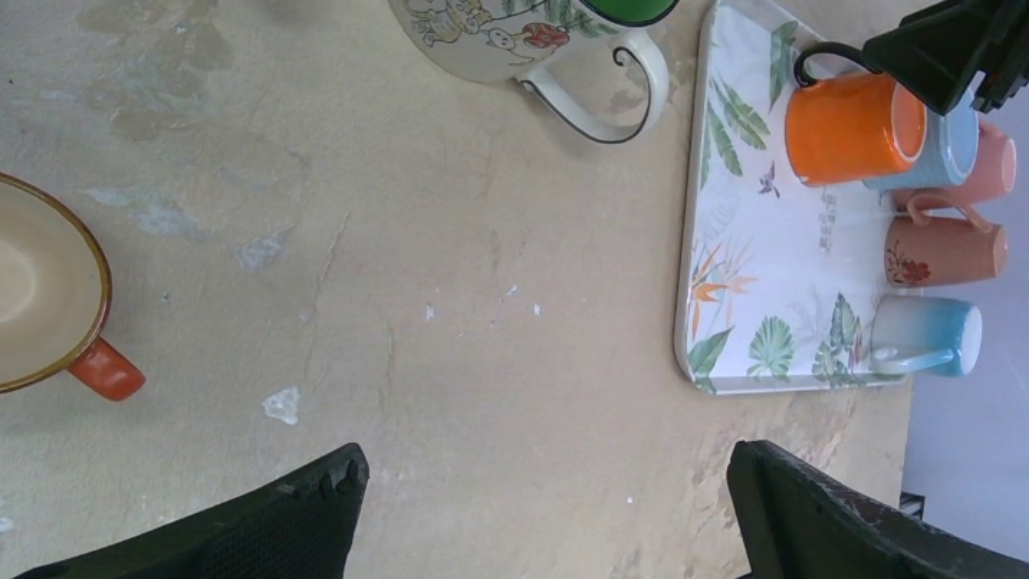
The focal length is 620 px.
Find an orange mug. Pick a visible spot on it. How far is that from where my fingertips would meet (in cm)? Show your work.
Where the fingertips would meet: at (560, 455), depth ≈ 14.8 cm
Orange mug: at (855, 115), depth ≈ 48.3 cm
Forward = object depth − fingertip depth = 48.3 − 14.8 = 33.5 cm
Right of the fingertips ≈ 21.5 cm
Down from the fingertips ≈ -21.0 cm
Straight-line distance = √(forward² + right² + down²) = √(33.5² + 21.5² + (-21.0)²) = 45.0 cm
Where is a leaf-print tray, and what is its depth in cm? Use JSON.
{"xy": [783, 286], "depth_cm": 54.8}
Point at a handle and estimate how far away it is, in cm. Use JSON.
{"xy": [102, 369], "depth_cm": 19.6}
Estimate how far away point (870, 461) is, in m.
0.735
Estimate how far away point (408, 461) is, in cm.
32.8
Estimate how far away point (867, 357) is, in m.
0.681
